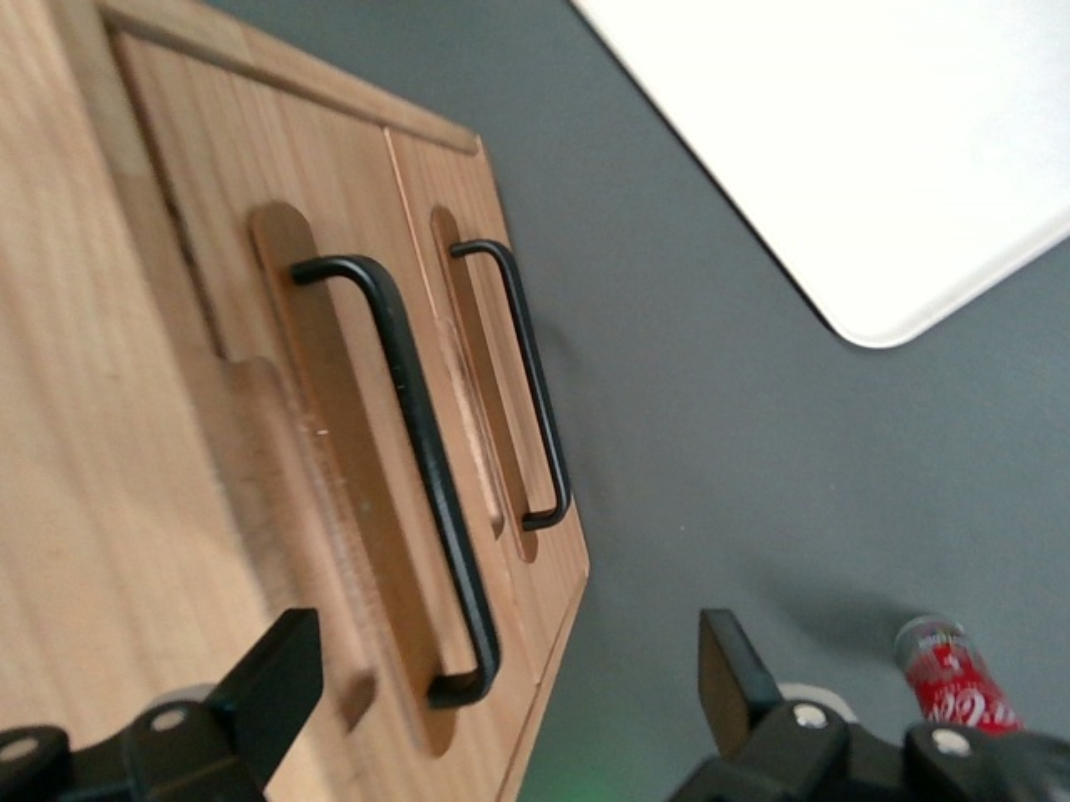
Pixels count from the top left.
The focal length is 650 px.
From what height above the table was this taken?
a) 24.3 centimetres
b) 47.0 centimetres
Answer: b
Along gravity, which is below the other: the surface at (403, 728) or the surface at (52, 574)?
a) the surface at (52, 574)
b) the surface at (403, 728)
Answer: b
